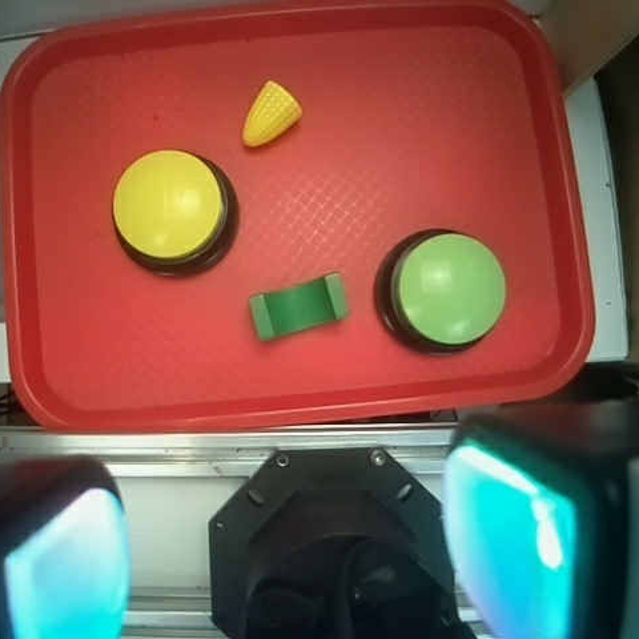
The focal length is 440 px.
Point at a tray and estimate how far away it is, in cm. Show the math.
Pixel: (45, 385)
Opposite edges: (3, 240), (575, 186)
Span in pixels = sqrt((575 - 3)^2 + (240 - 186)^2) = 575 px
Real span: about 40.5 cm
Distance = focal length * real span / span in pixels = 440 * 40.5 / 575 = 31.0 cm
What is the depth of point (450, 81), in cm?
31.6
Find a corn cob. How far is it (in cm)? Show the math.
Pixel: (272, 115)
Opposite edges: (242, 140), (289, 93)
Span in pixels = sqrt((289 - 242)^2 + (140 - 93)^2) = 66 px
Real span: about 4.4 cm
Distance = focal length * real span / span in pixels = 440 * 4.4 / 66 = 29.3 cm
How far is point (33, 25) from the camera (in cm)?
31.4
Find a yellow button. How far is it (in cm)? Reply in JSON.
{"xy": [167, 205], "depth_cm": 27.9}
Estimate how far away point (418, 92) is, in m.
0.315
